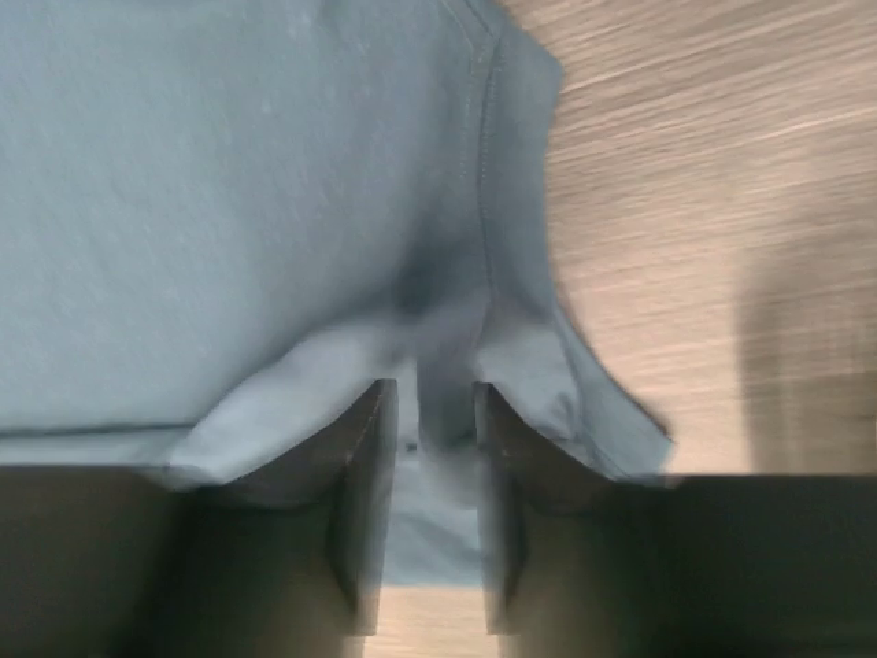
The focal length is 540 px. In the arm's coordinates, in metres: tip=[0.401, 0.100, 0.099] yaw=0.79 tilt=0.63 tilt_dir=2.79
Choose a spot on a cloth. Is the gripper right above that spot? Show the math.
Cloth: at (272, 202)
Spot straight below the gripper: (488, 317)
Error right in the image ≈ -0.100 m
Error up in the image ≈ 0.044 m
Image right, in the arm's axes = (cos(yaw), sin(yaw)) = (cos(0.79), sin(0.79)) = (0.704, 0.710)
Image up, in the arm's axes = (-sin(yaw), cos(yaw)) = (-0.710, 0.704)
Move = error right × image right + error up × image up = -0.100 × (0.704, 0.710) + 0.044 × (-0.710, 0.704) = (-0.102, -0.040) m
New position = tip + move = (0.401, 0.100) + (-0.102, -0.040) = (0.299, 0.060) m
Length of the move = √((-0.102)² + (-0.040)²) = 0.110 m
Lined up (within 0.02 m)? 0.110 ≥ 0.02, so no
